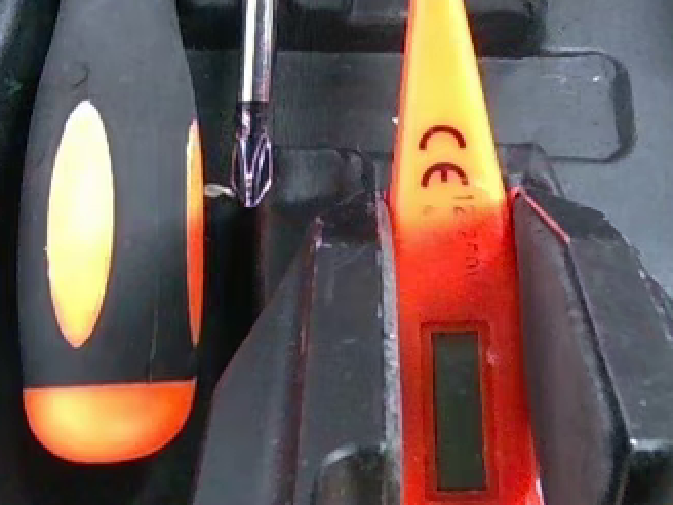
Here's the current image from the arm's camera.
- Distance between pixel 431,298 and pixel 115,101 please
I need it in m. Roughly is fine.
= 0.05
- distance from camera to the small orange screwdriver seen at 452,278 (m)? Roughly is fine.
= 0.09
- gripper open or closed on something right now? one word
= Closed
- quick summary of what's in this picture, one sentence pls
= Two black gripper fingers are on either side of an orange tool with a CE mark and a small dark window, with a black and orange handle and a metal cross-head bit to the left in a dark moulded tray.
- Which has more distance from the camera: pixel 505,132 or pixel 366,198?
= pixel 505,132
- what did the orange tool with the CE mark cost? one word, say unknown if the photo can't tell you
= Unknown
